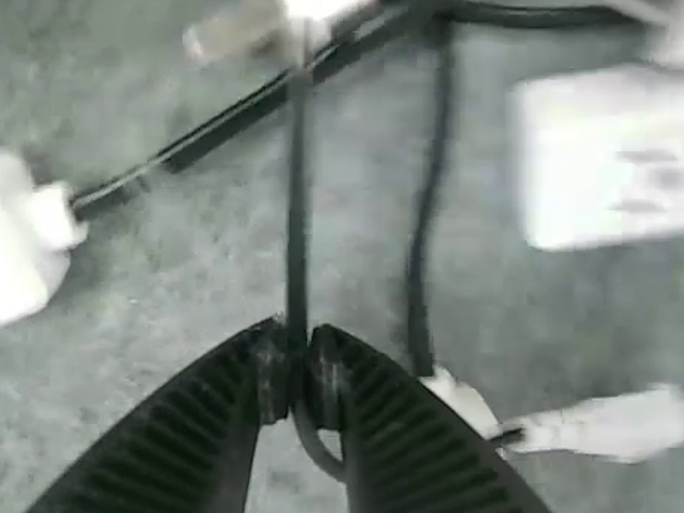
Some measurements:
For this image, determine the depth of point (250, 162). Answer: approximately 14.1 centimetres
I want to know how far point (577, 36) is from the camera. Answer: approximately 13.8 centimetres
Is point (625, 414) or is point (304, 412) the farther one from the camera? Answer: point (625, 414)
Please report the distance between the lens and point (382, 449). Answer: approximately 10.1 centimetres
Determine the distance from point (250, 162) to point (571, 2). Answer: approximately 7.4 centimetres
